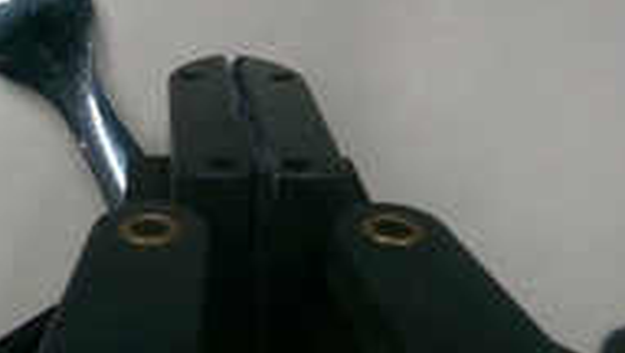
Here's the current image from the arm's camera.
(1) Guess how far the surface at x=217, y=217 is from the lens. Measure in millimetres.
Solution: 82
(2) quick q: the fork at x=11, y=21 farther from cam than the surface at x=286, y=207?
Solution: yes
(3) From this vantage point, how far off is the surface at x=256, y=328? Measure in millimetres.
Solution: 86
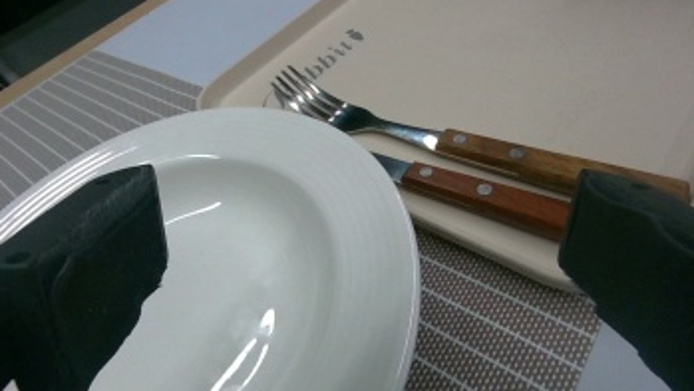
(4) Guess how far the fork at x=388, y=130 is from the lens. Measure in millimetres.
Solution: 231
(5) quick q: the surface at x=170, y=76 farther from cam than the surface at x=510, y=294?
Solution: yes
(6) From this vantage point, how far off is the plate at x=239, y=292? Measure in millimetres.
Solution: 182
